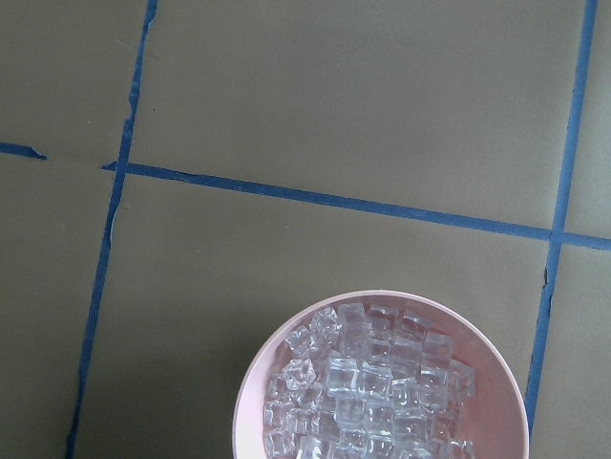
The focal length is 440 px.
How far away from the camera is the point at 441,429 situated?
0.346 meters

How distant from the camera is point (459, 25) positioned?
403 mm

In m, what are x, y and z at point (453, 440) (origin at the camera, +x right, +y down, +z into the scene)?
(0.116, 0.167, 0.346)

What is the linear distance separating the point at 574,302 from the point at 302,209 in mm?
255

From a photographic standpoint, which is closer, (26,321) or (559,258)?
(559,258)

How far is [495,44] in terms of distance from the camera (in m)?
0.401

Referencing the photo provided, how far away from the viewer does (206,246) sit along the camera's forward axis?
411 millimetres

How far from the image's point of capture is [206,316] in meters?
0.409

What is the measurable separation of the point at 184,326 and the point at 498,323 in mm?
284

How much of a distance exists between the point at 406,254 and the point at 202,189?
0.197m

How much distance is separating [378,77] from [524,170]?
156mm

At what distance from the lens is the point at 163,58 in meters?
0.419

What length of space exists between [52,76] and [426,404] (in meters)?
0.448

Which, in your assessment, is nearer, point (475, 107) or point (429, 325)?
point (429, 325)

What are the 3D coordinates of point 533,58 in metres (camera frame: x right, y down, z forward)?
(0.205, -0.153, 0.398)

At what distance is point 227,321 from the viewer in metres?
0.407

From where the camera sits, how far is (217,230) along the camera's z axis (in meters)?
0.411

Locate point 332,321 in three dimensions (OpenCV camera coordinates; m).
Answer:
(0.020, 0.073, 0.347)

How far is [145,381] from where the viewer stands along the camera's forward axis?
410 millimetres

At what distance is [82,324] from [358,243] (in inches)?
10.61

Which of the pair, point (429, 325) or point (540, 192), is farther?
point (540, 192)

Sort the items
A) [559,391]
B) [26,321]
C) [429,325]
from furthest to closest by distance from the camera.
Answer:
[26,321], [559,391], [429,325]

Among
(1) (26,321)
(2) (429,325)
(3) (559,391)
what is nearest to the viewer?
(2) (429,325)
